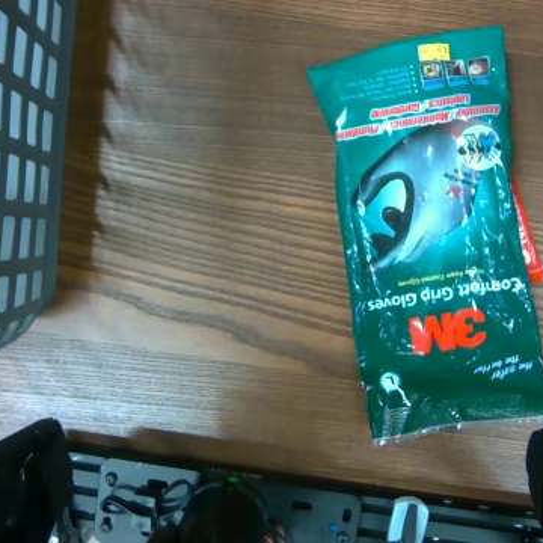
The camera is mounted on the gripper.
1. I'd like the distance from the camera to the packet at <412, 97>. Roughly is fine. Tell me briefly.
About 340 mm from the camera.
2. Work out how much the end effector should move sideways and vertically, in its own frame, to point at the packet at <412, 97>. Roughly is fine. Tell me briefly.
Shift 73 mm right and 32 mm up.
